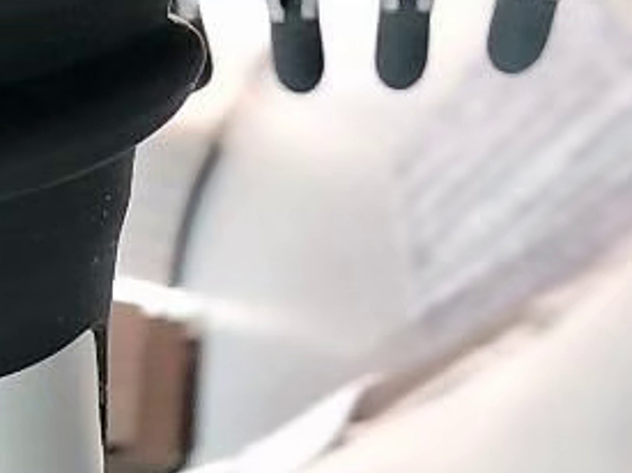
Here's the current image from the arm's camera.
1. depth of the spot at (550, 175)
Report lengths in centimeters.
102.5 centimeters
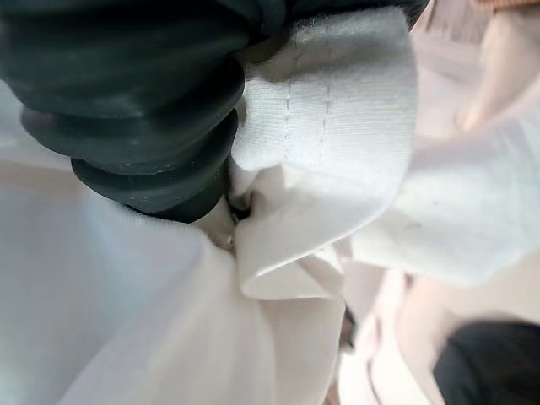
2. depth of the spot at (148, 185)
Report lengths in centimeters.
6.2 centimeters
